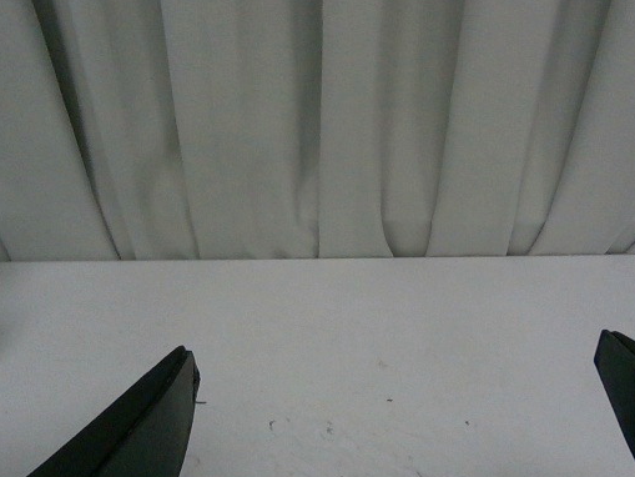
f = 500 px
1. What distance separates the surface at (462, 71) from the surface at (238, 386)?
0.344m.
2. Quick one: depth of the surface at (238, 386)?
0.437m.
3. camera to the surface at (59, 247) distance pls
0.598m.
